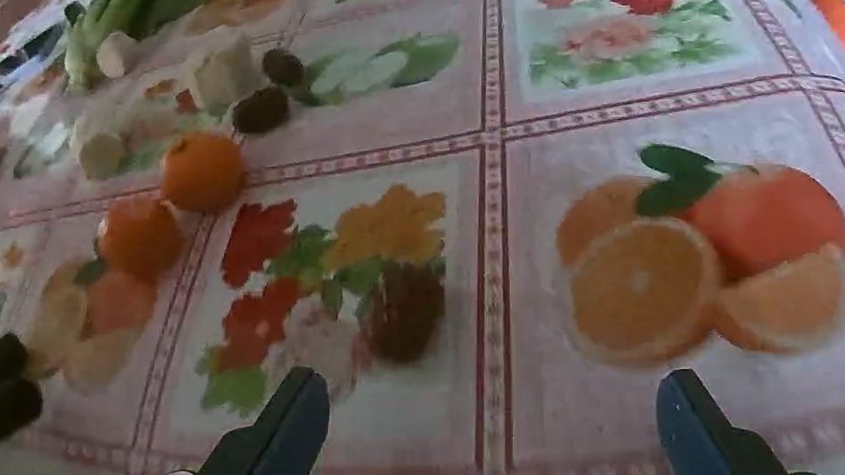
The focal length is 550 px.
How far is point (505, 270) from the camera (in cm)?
16.3
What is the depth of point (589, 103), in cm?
19.6
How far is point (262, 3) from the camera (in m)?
0.33
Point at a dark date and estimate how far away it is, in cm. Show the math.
Location: (407, 311)
Endpoints: (386, 361), (421, 265)
Apparent size = √((421 - 386)² + (361 - 265)²) = 102 px
Actual size ≈ 3.2 cm
Distance = focal length × actual size / apparent size = 550 × 3.2 / 102 = 17.3 cm
